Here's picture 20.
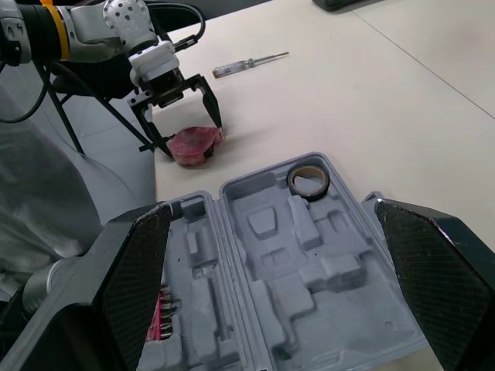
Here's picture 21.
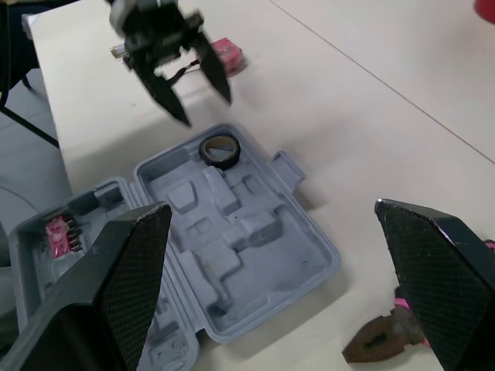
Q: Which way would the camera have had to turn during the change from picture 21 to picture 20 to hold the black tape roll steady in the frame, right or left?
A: right
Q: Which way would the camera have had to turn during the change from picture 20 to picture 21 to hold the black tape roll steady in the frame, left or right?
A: left
